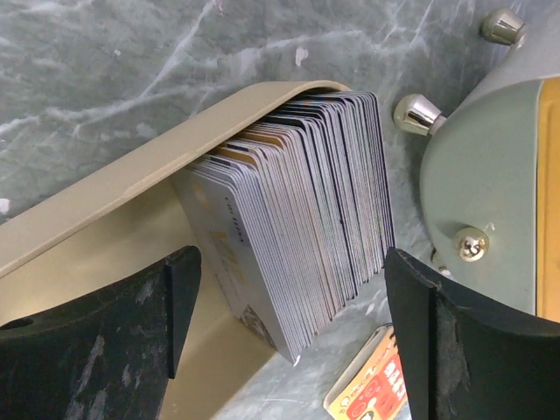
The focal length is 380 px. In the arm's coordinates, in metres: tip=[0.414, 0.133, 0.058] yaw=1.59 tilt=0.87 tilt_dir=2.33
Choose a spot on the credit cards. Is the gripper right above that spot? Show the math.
Credit cards: at (304, 211)
Where the gripper would land: (291, 255)
Offset right in the picture ≈ 0.001 m
Offset up in the picture ≈ 0.020 m
Picture right, in the arm's axes = (cos(yaw), sin(yaw)) = (cos(1.59), sin(1.59)) = (-0.019, 1.000)
Picture up, in the arm's axes = (-sin(yaw), cos(yaw)) = (-1.000, -0.019)
Move = offset right × picture right + offset up × picture up = 0.001 × (-0.019, 1.000) + 0.020 × (-1.000, -0.019) = (-0.020, 0.001) m
Target = tip + move = (0.414, 0.133) + (-0.020, 0.001) = (0.394, 0.134) m
Distance to move = √((-0.020)² + 0.001²) = 0.02002 m
Lined up (within 0.02 m)? 0.02002 ≥ 0.02, so no
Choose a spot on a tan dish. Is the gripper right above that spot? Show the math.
Tan dish: at (103, 187)
Where the gripper would land: (291, 255)
Offset right in the picture ≈ -0.056 m
Offset up in the picture ≈ 0.033 m
Picture right, in the arm's axes = (cos(yaw), sin(yaw)) = (cos(1.59), sin(1.59)) = (-0.019, 1.000)
Picture up, in the arm's axes = (-sin(yaw), cos(yaw)) = (-1.000, -0.019)
Move = offset right × picture right + offset up × picture up = -0.056 × (-0.019, 1.000) + 0.033 × (-1.000, -0.019) = (-0.032, -0.057) m
Target = tip + move = (0.414, 0.133) + (-0.032, -0.057) = (0.382, 0.076) m
Distance to move = √((-0.032)² + (-0.057)²) = 0.065 m
Lined up (within 0.02 m)? 0.065 ≥ 0.02, so no
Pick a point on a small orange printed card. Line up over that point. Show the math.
Small orange printed card: at (370, 385)
Where the gripper would land: (291, 255)
Offset right in the picture ≈ 0.113 m
Offset up in the picture ≈ -0.166 m
Picture right, in the arm's axes = (cos(yaw), sin(yaw)) = (cos(1.59), sin(1.59)) = (-0.019, 1.000)
Picture up, in the arm's axes = (-sin(yaw), cos(yaw)) = (-1.000, -0.019)
Move = offset right × picture right + offset up × picture up = 0.113 × (-0.019, 1.000) + (-0.166) × (-1.000, -0.019) = (0.164, 0.116) m
Target = tip + move = (0.414, 0.133) + (0.164, 0.116) = (0.578, 0.249) m
Distance to move = √(0.164² + 0.116²) = 0.201 m
Lined up to begin with (within 0.02 m)? 0.201 ≥ 0.02, so no
